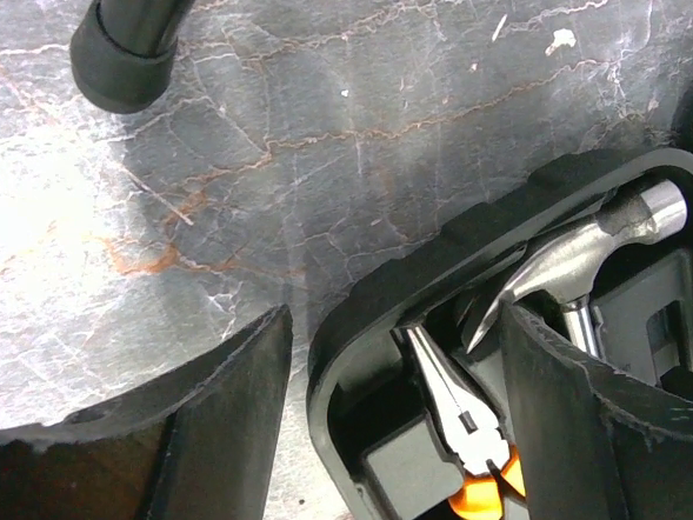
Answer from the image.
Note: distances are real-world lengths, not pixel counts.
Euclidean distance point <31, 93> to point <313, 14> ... 67 millimeters
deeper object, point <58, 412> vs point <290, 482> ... Point <290, 482>
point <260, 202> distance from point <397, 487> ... 97 millimeters
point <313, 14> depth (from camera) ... 129 millimeters
